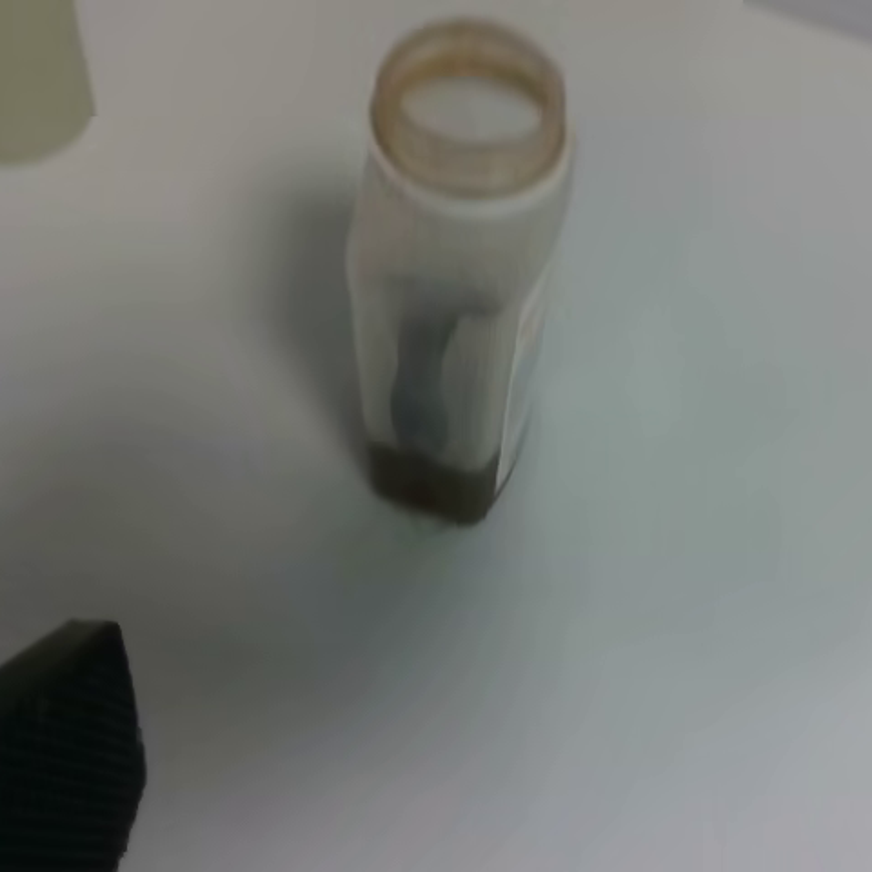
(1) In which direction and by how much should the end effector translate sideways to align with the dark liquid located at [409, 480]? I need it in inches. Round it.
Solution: Left: 2 in.
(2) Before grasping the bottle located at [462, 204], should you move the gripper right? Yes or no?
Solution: No.
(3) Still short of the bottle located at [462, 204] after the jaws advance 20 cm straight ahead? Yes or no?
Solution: No.
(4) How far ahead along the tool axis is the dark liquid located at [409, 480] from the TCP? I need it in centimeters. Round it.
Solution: 19 cm.
